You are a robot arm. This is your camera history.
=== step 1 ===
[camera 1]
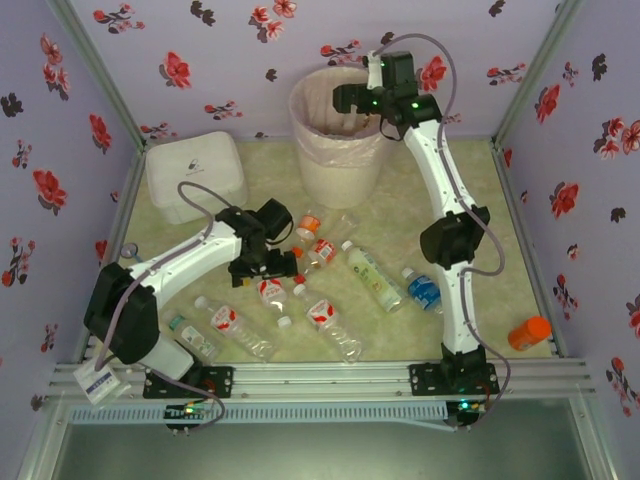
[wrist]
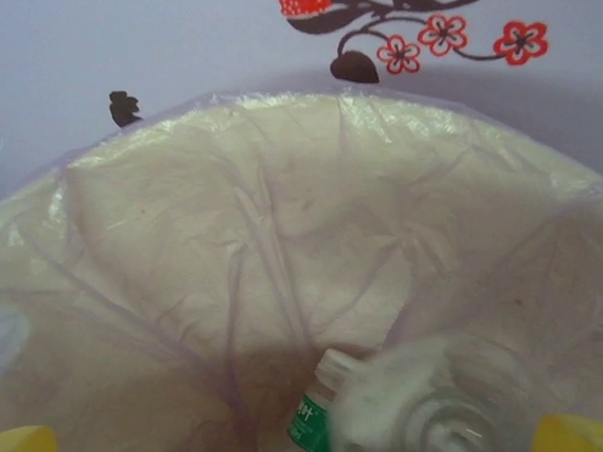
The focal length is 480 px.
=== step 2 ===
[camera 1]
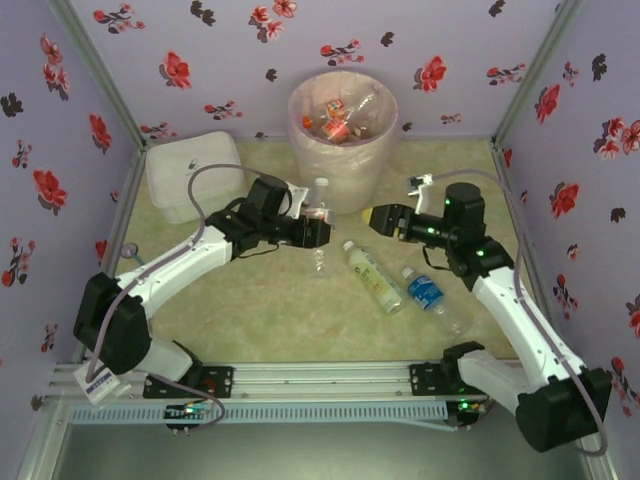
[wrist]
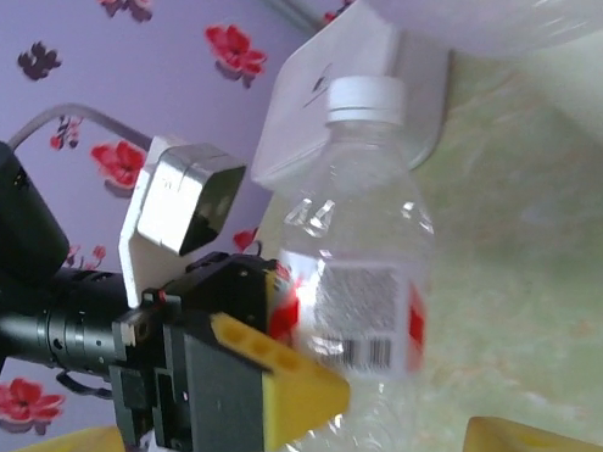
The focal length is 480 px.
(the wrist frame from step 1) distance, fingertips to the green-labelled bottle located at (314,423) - 0.20 m
